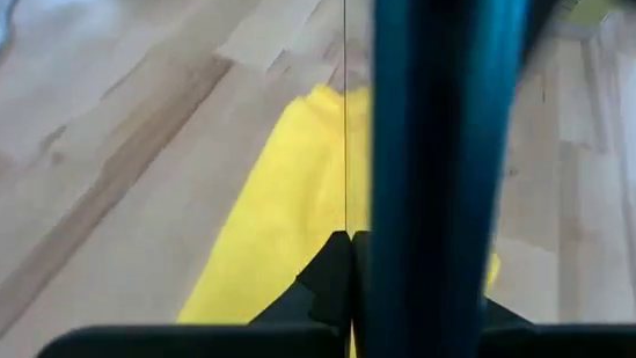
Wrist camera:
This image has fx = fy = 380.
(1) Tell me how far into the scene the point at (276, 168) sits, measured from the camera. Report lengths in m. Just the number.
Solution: 0.23
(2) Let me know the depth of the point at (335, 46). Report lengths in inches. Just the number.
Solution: 12
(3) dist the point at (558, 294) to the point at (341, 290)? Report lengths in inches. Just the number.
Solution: 8
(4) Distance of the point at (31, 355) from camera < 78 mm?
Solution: no
